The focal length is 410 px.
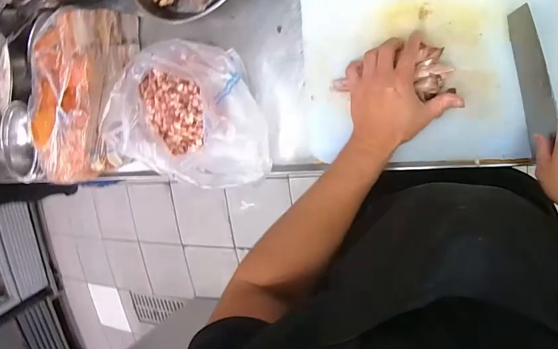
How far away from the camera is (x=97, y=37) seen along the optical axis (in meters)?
0.66

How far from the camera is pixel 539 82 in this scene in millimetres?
444

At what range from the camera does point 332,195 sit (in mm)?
492

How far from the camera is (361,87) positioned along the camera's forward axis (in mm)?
529

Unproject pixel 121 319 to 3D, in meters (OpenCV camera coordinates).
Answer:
(-1.063, 0.913, 2.409)

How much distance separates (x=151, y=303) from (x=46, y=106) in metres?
1.83

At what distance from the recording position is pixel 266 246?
481mm

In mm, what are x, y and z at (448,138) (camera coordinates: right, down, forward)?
(245, -52, 558)

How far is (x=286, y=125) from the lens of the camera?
0.69m

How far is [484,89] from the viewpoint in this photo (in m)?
0.52

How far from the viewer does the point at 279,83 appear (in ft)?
2.23

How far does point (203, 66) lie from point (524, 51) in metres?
0.47

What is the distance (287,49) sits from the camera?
650mm

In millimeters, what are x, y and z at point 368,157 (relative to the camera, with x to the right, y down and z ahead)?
(112, -21, 509)
